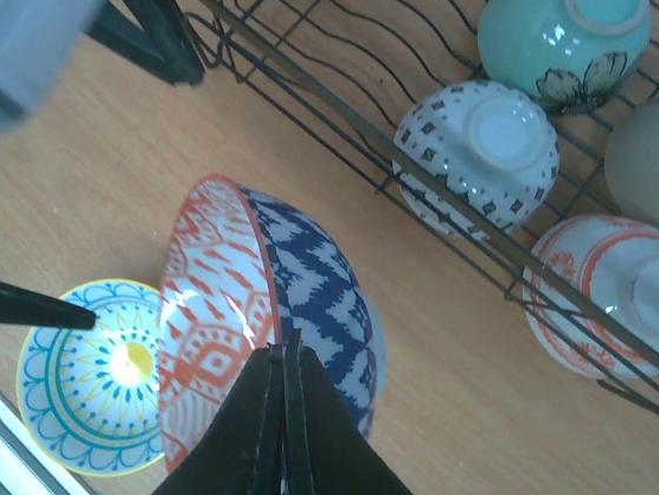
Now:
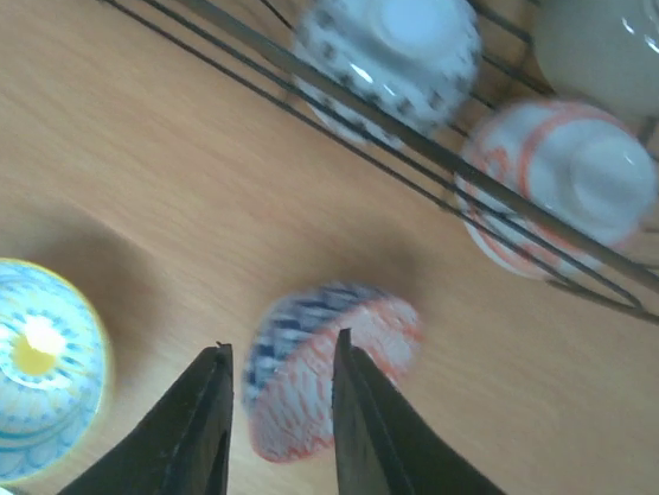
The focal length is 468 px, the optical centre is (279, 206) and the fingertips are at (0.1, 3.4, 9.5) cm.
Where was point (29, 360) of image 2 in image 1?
[125, 372]
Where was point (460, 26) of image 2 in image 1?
[544, 146]
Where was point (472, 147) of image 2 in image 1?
[542, 249]
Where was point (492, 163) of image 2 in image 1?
[558, 264]
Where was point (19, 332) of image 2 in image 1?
[121, 347]
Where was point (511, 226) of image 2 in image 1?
[571, 322]
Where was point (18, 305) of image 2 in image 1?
[125, 323]
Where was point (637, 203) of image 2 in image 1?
out of view
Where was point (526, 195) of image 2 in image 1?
[588, 297]
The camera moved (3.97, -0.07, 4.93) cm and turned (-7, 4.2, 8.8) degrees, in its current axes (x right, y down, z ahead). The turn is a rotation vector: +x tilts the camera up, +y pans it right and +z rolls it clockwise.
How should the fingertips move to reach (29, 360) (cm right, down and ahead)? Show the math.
Same point in image 1: (125, 372)
Lens distortion: small
Corrected for the turn = (125, 372) rotated by (7, -4.2, -8.8) degrees = (116, 337)
Shift in x = 116 − 29 = 87 px
Pixels from centre = 116 − 279 = -163 px
Depth = (focal length × move right − pixels from centre × move ahead) / shift = (468 × 3.97 − (-163) × 4.93) / 87 = (1857.96 − (-803.59)) / 87 = 2661.55 / 87 = 30.6 cm
Right of the camera ≈ -16.6 cm
Down from the camera ≈ 10.2 cm
From the fingertips = (right, down, depth) − fingertips = (-16.6, 10.2, 30.6) − (0.1, 3.4, 9.5) = (-16.7, 6.8, 21.1) cm
Between the fingers? no
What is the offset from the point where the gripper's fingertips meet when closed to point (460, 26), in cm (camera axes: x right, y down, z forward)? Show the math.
Same point in image 1: (544, 146)
Lens distortion: small
Corrected for the turn = (544, 146) rotated by (7, -4.2, -8.8) degrees = (491, 53)
Shift in x = 491 − 460 = 31 px
Pixels from centre = 491 − 279 = 212 px
Depth = (focal length × move right − pixels from centre × move ahead) / shift = (468 × 3.97 − 212 × 4.93) / 31 = (1857.96 − 1045.16) / 31 = 812.8 / 31 = 26.2 cm
Right of the camera = (x − centre x) × depth / focal length = (460 − 279) × 26.2 / 468 = 10.1 cm
Down from the camera = (y − centre y) × depth / focal length = (26 − 206) × 26.2 / 468 = -10.1 cm
From the fingertips = (right, down, depth) − fingertips = (10.1, -10.1, 26.2) − (0.1, 3.4, 9.5) = (10.0, -13.5, 16.7) cm
Between the fingers? no
